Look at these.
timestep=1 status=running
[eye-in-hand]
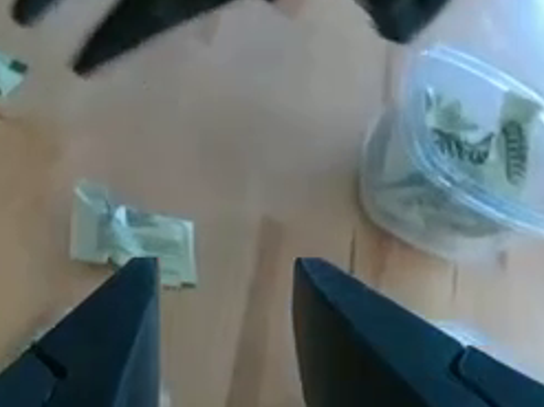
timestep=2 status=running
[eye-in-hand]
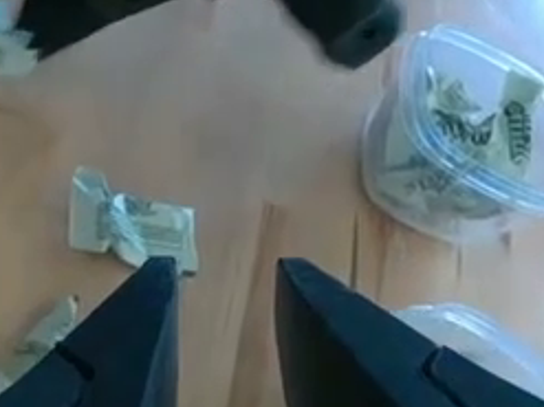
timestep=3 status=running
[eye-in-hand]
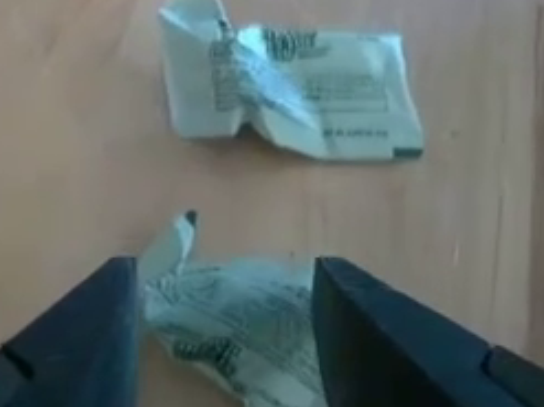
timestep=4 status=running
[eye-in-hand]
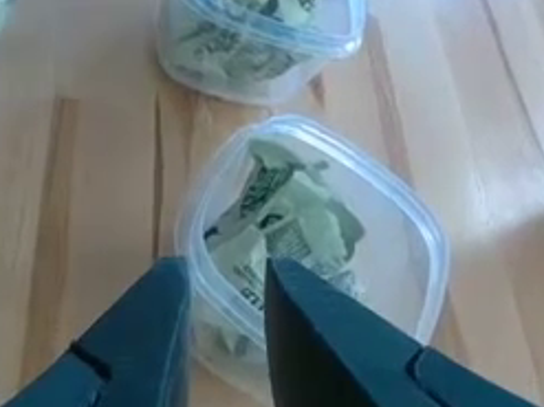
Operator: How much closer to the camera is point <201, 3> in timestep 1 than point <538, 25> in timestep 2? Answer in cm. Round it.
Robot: 23 cm
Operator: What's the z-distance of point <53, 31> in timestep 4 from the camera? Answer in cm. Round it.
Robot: About 30 cm
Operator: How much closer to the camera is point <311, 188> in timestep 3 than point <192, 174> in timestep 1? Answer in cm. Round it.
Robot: 16 cm
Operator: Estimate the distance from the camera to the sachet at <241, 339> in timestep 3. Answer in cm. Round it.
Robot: About 12 cm
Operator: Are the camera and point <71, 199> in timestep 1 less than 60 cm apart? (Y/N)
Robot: Y
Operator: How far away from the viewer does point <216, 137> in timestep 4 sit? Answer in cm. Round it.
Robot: About 31 cm
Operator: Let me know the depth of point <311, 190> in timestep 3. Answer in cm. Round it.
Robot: About 14 cm
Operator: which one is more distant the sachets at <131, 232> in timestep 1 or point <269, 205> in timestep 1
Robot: Point <269, 205> in timestep 1
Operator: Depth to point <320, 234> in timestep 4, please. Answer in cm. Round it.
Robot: About 25 cm
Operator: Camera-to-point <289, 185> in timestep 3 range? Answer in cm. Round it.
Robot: About 14 cm
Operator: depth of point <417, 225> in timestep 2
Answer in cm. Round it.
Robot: About 34 cm
